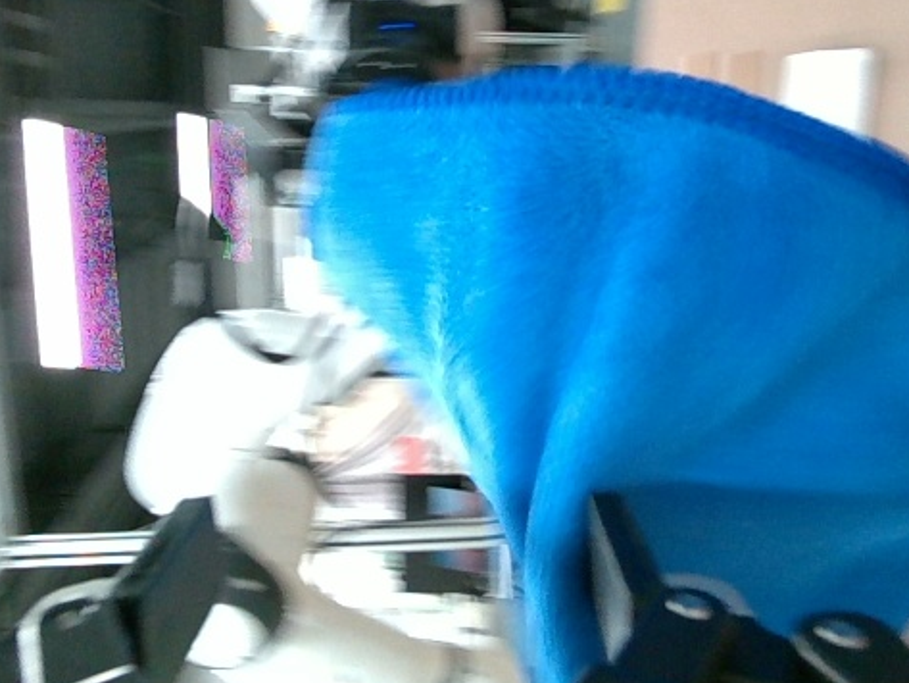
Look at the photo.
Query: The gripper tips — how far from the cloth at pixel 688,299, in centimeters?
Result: 7.8 cm
